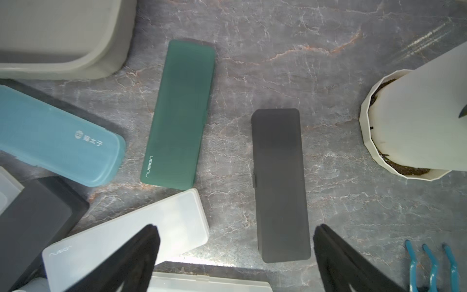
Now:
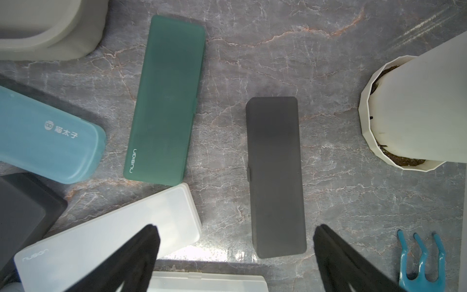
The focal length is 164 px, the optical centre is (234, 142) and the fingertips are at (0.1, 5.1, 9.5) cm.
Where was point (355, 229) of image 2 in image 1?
[360, 237]
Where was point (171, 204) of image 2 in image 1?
[182, 207]
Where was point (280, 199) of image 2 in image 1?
[284, 205]
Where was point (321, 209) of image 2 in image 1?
[325, 216]
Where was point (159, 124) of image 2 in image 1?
[173, 133]
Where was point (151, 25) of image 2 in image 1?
[168, 48]
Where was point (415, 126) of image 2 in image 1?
[413, 136]
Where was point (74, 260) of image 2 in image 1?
[92, 258]
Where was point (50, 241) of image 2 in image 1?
[73, 239]
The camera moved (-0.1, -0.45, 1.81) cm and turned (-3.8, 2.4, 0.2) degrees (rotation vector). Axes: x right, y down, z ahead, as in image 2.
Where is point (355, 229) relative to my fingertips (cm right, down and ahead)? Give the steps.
In image 1: (360, 237)
Lens distortion: small
Without the rotation = (360, 237) rotated by (3.8, -2.4, -0.2) degrees = (346, 220)
Disparity in x = 346 - 355 = -9 px, too small to triangulate
Depth ≈ 25.1 cm
Right of the camera ≈ 18.5 cm
Down from the camera ≈ 12.4 cm
From the fingertips = (right, down, depth) - fingertips = (18.5, 12.4, 25.1) - (0.1, 5.1, 9.5) = (18.4, 7.3, 15.6) cm
Between the fingers? no
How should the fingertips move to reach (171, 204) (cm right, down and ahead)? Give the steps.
In image 1: (182, 207)
Lens distortion: small
Without the rotation = (182, 207) rotated by (3.8, -2.4, -0.2) degrees = (176, 196)
Disparity in y = 196 - 204 = -8 px, too small to triangulate
Depth ≈ 20.2 cm
Right of the camera ≈ -7.7 cm
Down from the camera ≈ 7.1 cm
From the fingertips = (right, down, depth) - fingertips = (-7.7, 7.1, 20.2) - (0.1, 5.1, 9.5) = (-7.8, 2.0, 10.7) cm
Between the fingers? no
